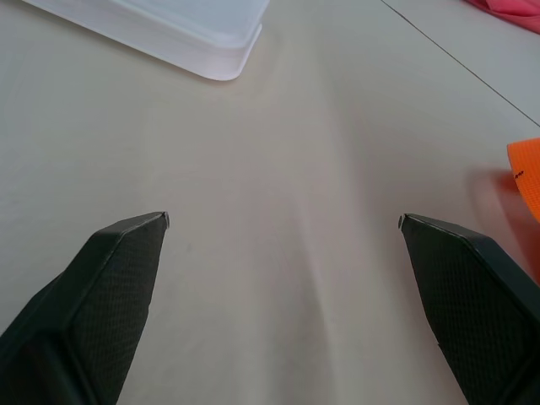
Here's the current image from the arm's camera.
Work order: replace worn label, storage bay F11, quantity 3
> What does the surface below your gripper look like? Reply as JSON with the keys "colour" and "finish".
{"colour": "pale grey", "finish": "smooth, slightly shiny"}
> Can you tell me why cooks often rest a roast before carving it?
Resting a roast helps it hold on to more of its juices when it is carved.
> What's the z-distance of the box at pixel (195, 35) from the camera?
about 15.8 centimetres
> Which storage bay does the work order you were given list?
The work order lists storage bay F11.
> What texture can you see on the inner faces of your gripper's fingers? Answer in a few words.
Fine, ridged texture
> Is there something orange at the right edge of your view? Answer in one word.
Yes
